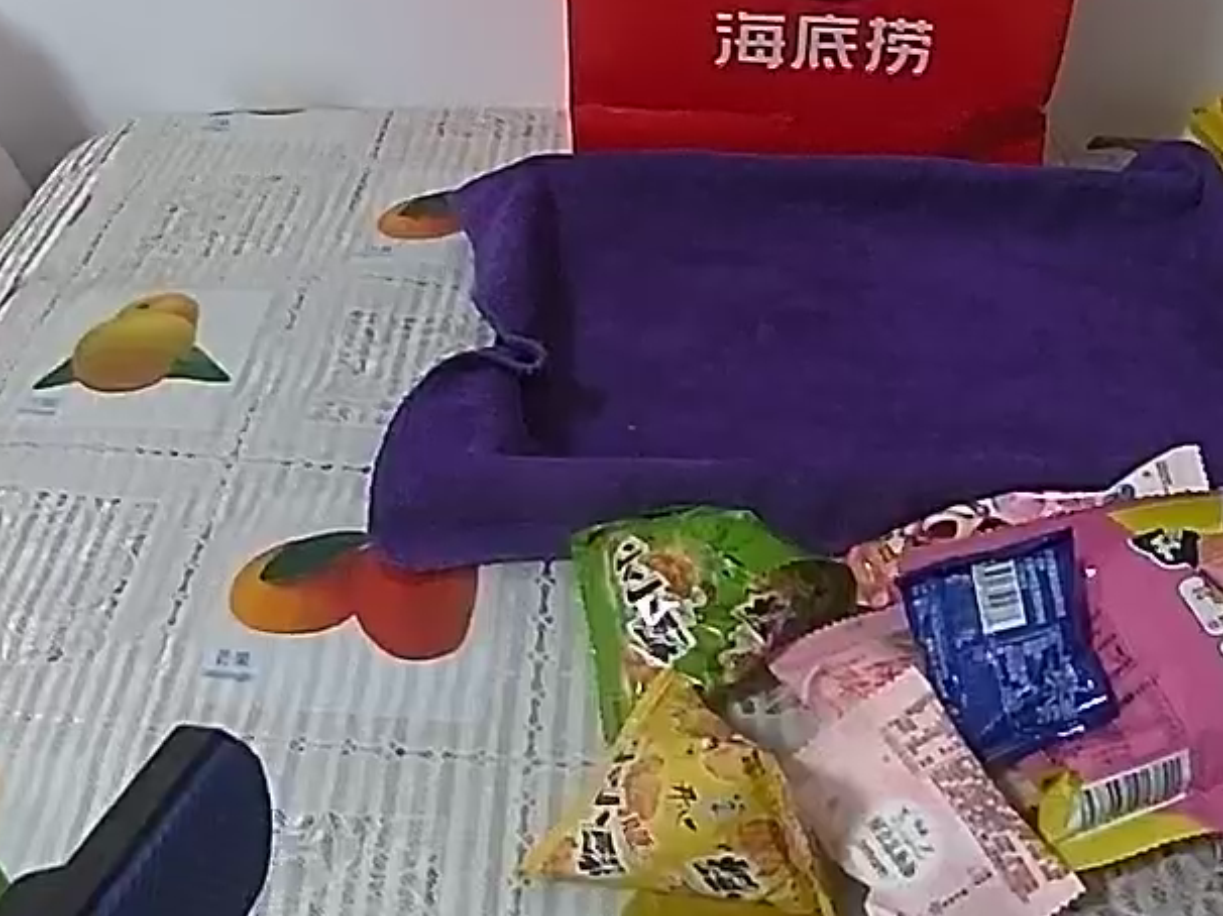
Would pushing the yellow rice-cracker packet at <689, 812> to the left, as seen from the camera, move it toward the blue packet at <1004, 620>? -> no
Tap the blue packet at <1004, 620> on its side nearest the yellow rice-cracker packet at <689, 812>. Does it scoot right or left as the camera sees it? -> right
